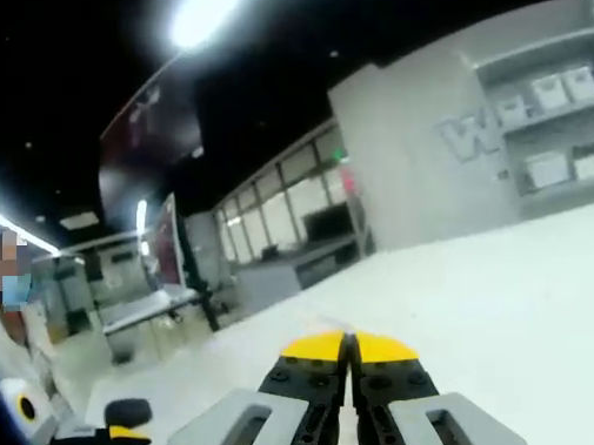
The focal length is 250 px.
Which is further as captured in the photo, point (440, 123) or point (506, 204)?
point (440, 123)

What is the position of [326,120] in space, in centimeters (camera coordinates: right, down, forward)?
(42.3, -161.8, 369.8)

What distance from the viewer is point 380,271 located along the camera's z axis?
2.528 ft

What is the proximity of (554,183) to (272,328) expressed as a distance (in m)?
2.20

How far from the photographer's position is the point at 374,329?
0.39 metres

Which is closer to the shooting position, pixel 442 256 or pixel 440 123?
pixel 442 256

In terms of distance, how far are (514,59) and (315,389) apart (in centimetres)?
233.5

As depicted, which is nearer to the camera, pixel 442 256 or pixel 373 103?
pixel 442 256

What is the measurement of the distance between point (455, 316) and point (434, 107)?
8.274 feet

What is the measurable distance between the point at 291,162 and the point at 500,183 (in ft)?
11.31

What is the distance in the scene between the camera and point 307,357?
81mm

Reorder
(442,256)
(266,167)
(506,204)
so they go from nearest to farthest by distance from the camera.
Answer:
(442,256) → (506,204) → (266,167)

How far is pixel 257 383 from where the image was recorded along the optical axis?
31.8 centimetres

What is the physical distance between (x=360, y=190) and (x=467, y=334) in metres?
2.65

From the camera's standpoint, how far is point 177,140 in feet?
1.75

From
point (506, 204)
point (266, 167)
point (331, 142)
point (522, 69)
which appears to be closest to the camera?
point (522, 69)

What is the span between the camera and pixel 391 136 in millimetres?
2460

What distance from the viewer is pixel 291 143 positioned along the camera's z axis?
4322 millimetres

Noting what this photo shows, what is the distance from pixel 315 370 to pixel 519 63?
244.8cm

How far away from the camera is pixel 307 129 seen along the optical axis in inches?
154.97

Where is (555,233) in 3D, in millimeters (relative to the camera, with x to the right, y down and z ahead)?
(658, 32, 382)

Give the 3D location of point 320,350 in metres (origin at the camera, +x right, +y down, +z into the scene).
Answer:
(0.007, 0.049, 0.087)

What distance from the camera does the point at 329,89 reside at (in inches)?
113.82
